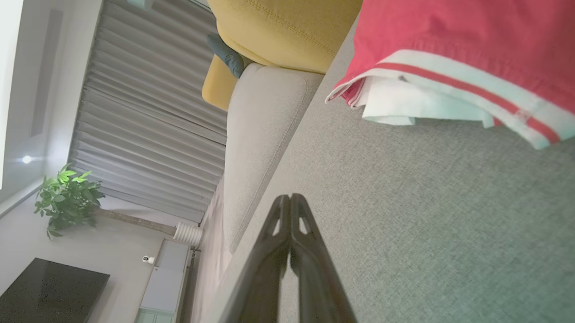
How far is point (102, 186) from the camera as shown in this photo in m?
3.707

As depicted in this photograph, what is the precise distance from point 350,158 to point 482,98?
120mm

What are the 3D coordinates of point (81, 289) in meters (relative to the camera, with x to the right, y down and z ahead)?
(-2.016, 1.247, 2.320)

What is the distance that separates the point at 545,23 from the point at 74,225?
13.610ft

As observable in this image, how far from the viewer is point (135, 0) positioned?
2686mm

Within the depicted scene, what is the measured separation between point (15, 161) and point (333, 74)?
425.6 cm

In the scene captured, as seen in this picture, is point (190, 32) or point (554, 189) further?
point (190, 32)

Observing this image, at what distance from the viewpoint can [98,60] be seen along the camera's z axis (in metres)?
3.227

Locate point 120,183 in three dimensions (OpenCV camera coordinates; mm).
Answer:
(-2489, 330, 3746)

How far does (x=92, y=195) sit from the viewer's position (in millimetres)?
3132

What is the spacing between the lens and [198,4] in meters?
3.252

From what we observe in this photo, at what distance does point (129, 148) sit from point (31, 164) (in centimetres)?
124.2

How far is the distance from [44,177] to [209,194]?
236.4cm

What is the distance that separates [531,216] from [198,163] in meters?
4.074

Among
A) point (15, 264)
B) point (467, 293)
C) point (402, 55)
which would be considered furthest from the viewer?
point (15, 264)

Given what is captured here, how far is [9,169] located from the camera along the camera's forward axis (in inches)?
113.74

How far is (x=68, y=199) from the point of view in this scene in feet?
9.693

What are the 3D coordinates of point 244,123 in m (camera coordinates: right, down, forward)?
(-0.174, -0.153, 1.042)

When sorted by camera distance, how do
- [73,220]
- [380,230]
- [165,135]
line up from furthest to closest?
[165,135]
[73,220]
[380,230]

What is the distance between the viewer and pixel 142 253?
313.5 centimetres

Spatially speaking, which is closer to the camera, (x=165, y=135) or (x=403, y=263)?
(x=403, y=263)

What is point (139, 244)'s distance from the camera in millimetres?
3242

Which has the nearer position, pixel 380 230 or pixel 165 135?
pixel 380 230
